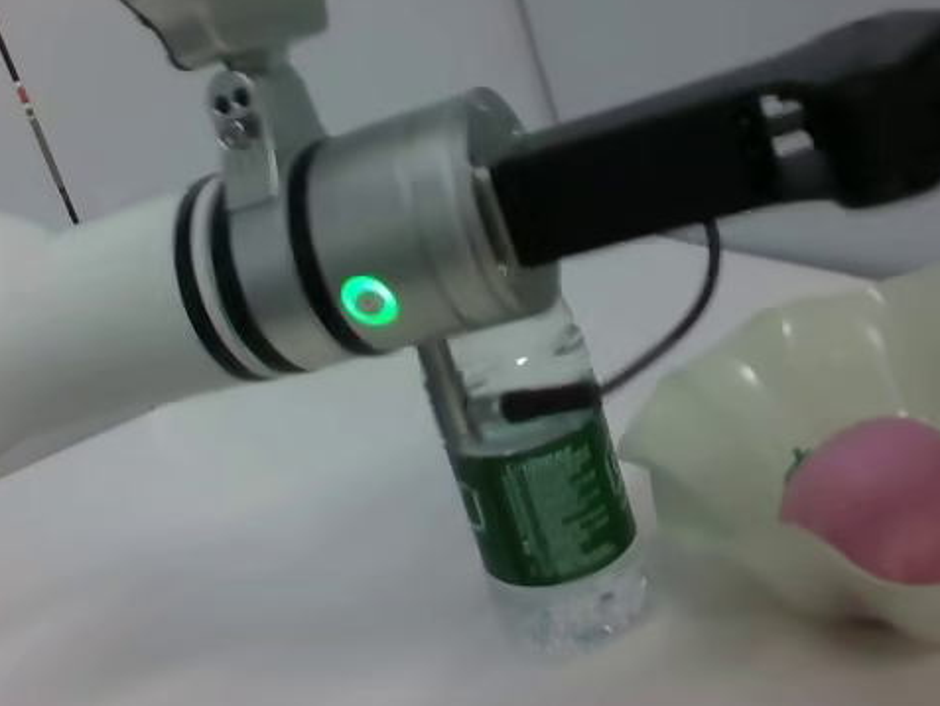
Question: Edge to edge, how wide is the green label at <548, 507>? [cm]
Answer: 5.6cm

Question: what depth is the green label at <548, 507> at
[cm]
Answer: 41.5cm

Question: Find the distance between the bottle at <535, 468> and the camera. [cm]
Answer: 41.1cm

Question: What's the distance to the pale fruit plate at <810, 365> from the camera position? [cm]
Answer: 49.7cm

